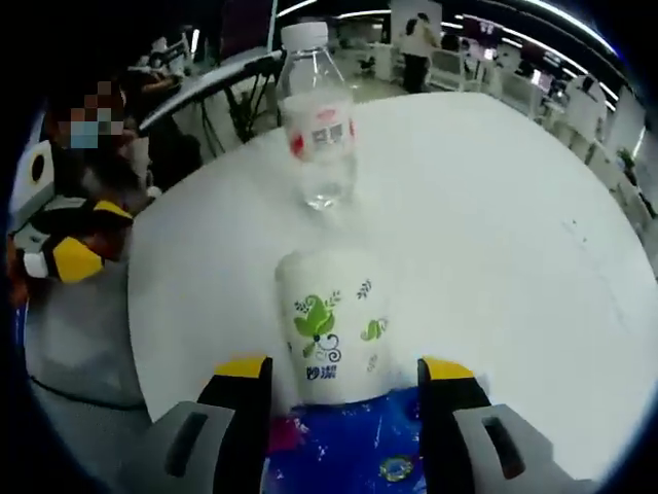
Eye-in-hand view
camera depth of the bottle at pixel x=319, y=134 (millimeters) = 144
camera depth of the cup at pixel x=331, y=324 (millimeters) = 103
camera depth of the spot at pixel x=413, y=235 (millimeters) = 201
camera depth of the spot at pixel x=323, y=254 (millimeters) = 119
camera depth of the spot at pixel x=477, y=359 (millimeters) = 134
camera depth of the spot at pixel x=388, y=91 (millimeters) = 2234
